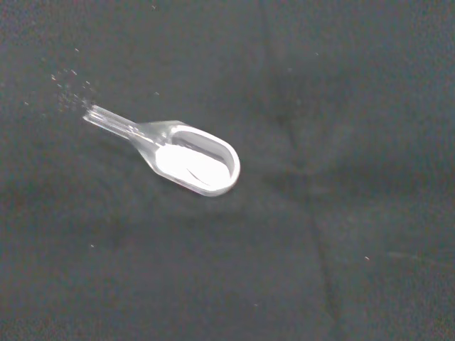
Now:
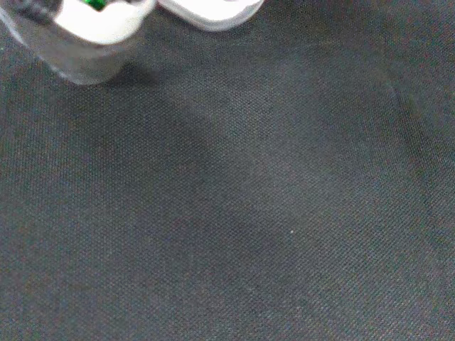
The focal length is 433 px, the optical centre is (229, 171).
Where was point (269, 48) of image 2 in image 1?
[238, 198]
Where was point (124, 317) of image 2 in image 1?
out of view
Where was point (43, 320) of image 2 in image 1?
out of view
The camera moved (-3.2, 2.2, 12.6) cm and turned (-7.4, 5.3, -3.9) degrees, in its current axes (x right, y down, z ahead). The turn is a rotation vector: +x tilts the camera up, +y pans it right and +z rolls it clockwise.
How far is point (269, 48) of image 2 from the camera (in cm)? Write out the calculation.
Match in image 1: (238, 198)
Lens distortion: small
Without the rotation = (238, 198) rotated by (7.4, -5.3, 3.9) degrees = (198, 141)
Disparity in y = 141 - 48 = 93 px
Pixels from centre = 141 - 171 = -30 px
Depth = (focal length * move down - pixels from centre * move ahead) / disparity = (433 * 2.2 - (-30) * 12.6) / 93 = (952.6 - (-378)) / 93 = 1330.6 / 93 = 14.3 cm
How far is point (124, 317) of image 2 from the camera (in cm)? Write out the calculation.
Match in image 1: out of view, so can't triangulate
Depth ≈ 10.5 cm
